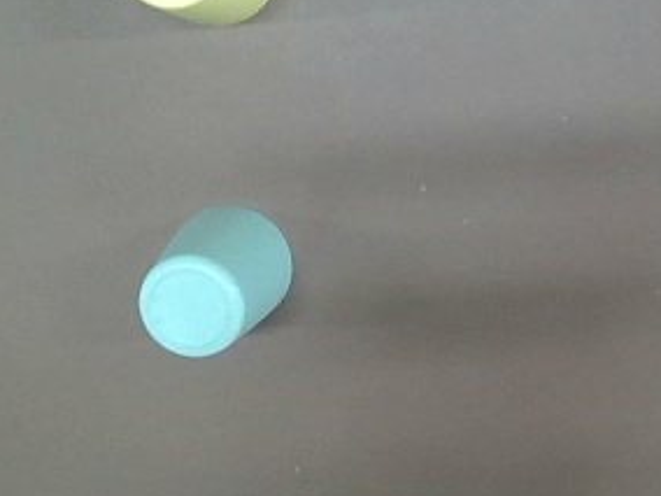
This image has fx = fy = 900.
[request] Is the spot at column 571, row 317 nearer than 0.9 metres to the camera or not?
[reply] yes
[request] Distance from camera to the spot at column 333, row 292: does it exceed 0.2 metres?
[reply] yes
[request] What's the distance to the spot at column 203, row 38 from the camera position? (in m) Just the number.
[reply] 0.528
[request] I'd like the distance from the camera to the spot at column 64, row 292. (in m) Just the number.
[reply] 0.581
